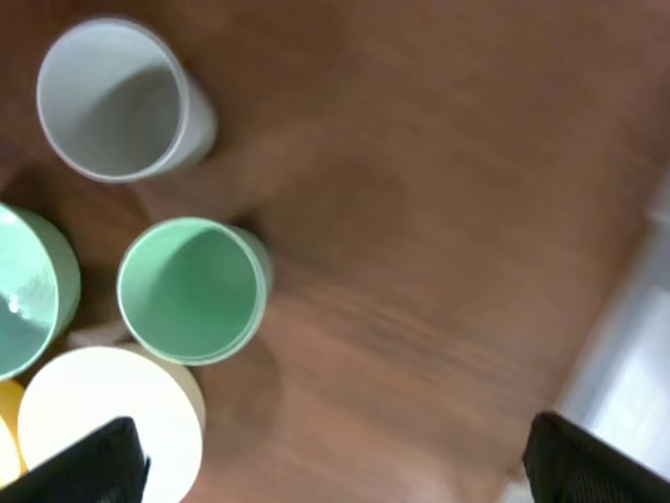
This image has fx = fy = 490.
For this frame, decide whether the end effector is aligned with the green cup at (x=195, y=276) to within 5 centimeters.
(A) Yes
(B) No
B
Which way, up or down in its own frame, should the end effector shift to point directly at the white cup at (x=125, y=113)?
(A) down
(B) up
B
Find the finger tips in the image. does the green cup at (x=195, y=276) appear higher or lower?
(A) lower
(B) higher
B
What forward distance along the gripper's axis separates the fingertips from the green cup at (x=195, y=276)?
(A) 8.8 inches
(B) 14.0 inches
A
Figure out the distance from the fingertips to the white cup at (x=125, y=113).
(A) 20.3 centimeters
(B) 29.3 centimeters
B
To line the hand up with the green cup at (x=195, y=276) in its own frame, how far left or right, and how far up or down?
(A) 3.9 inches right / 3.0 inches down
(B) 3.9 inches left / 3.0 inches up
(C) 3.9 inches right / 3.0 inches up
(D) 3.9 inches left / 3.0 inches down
D
